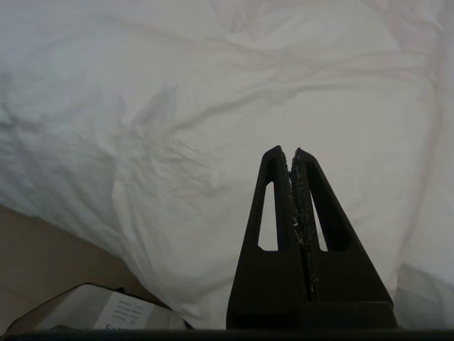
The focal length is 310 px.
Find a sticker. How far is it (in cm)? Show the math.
Pixel: (127, 310)
Endpoints: (103, 310), (145, 323)
Size in the image = √((145 − 103)² + (323 − 310)²) = 44 px
True size ≈ 9.0 cm
Distance = focal length × true size ÷ size in the image = 310 × 9.0 ÷ 44 = 63.4 cm
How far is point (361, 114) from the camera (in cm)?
45.7
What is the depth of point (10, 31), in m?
0.588
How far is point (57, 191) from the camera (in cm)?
59.6
